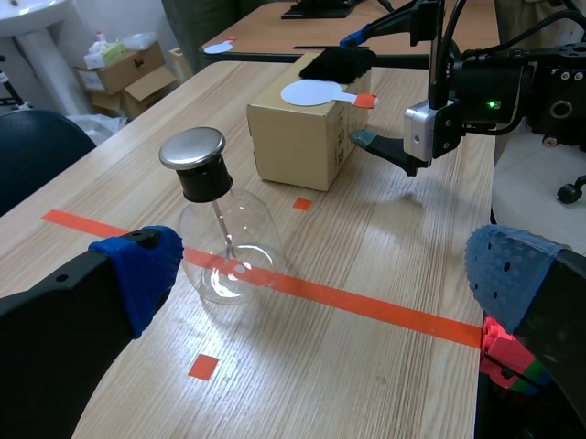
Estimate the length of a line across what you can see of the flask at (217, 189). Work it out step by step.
Real size ≈ 15.8 cm
Opposite edges: (204, 127), (241, 302)
Size in the image = √((241 - 204)² + (302 - 127)²) = 179 px
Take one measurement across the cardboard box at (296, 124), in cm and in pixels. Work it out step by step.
Real size ≈ 13.5 cm
Opposite edges: (264, 89), (339, 170)
Size in the image = √((339 - 264)² + (170 - 89)²) = 110 px
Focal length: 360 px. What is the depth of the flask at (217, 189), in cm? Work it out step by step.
Distance from the camera = focal length · real size / size in the image = 360 · 15.8 / 179 = 31.8 cm
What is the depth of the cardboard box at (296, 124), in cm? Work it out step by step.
Distance from the camera = focal length · real size / size in the image = 360 · 13.5 / 110 = 44.2 cm
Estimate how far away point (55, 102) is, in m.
2.10
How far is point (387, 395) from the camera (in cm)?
27.0
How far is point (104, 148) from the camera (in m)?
0.59
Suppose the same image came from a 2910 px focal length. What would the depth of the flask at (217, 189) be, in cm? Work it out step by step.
Distance from the camera = focal length · real size / size in the image = 2910 · 15.8 / 179 = 256.9 cm
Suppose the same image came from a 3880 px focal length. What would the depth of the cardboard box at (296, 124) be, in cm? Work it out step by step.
Distance from the camera = focal length · real size / size in the image = 3880 · 13.5 / 110 = 476.2 cm
